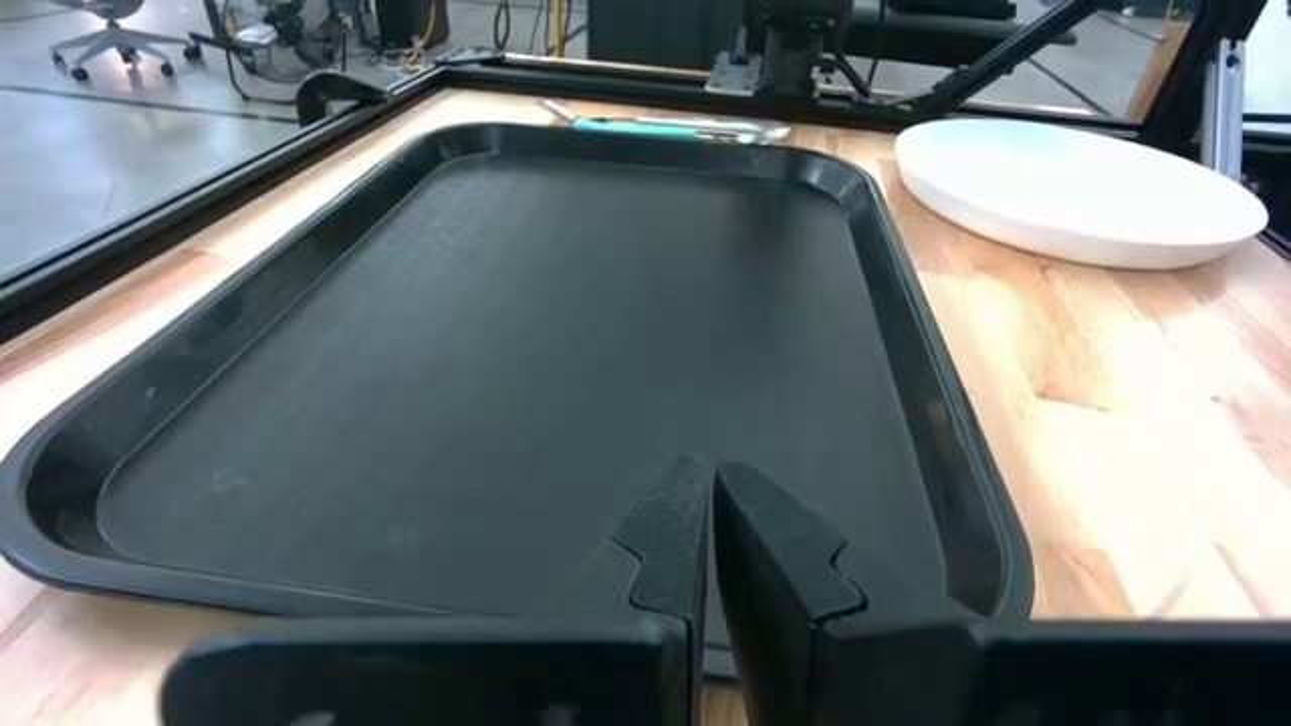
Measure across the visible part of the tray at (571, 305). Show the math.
Physical span ≈ 34.4 cm
Edges: (112, 369), (953, 371)
Span in the image = √((953 − 112)² + (371 − 369)²) = 841 px
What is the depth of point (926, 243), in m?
0.432
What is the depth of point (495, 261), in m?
0.389
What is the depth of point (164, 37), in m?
3.286
